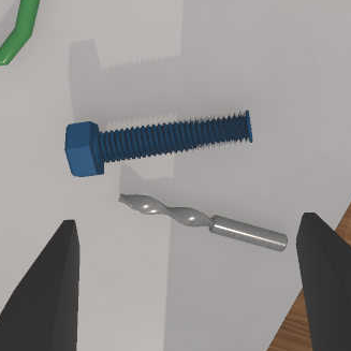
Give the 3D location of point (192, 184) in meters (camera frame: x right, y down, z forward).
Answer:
(0.007, 0.003, 0.214)

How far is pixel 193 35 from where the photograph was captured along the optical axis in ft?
0.611

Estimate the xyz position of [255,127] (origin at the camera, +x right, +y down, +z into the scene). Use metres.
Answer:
(0.029, -0.018, 0.202)

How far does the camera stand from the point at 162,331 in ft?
0.823

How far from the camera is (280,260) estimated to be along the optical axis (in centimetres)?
23.0

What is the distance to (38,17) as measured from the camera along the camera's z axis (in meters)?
0.185

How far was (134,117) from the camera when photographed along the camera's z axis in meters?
0.201

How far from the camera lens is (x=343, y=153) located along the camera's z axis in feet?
0.675

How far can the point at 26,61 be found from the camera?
0.192m

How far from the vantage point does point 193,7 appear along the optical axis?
0.182 meters

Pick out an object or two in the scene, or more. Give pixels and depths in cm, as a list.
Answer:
- bolt (147, 141): 19.1 cm
